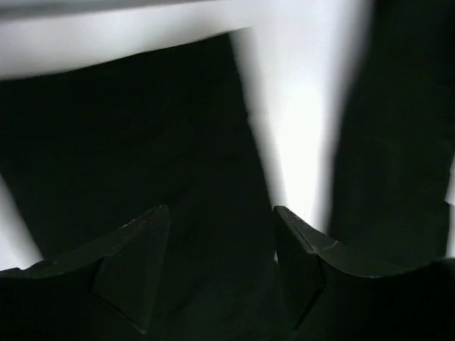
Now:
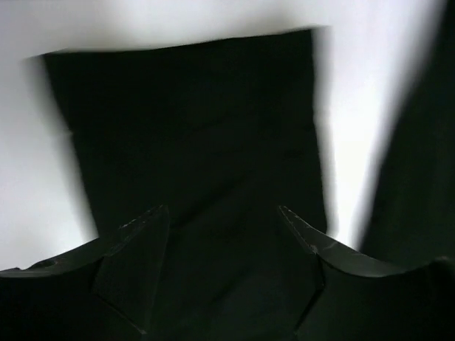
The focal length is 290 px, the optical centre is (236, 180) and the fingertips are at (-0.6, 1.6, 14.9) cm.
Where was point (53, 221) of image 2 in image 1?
out of view
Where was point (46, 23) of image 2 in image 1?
out of view
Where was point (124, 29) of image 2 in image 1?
[36, 53]
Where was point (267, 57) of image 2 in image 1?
[189, 65]
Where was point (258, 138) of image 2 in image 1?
[192, 146]
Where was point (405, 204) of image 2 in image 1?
[362, 196]
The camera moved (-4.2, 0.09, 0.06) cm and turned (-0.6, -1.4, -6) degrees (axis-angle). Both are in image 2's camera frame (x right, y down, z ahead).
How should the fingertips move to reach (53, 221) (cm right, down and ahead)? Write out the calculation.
Same point in image 1: out of view, so can't triangulate
Depth: about 22.0 cm
Right of the camera = (x - centre x) * depth / focal length = (53 - 236) * 22.0 / 290 = -13.9 cm
Down from the camera = (y - centre y) * depth / focal length = (221 - 180) * 22.0 / 290 = 3.1 cm
From the fingertips = (right, down, depth) - fingertips = (-13.9, 3.1, 22.0) - (-0.6, 1.6, 14.9) = (-13.3, 1.5, 7.1) cm
Between the fingers? no
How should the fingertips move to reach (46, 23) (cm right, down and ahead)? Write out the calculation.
Same point in image 1: out of view, so can't triangulate
Depth: about 18.5 cm
Right of the camera: about -12.3 cm
Down from the camera: about -10.1 cm
From the fingertips = (right, down, depth) - fingertips = (-12.3, -10.1, 18.5) - (-0.6, 1.6, 14.9) = (-11.7, -11.7, 3.6) cm
Between the fingers? no
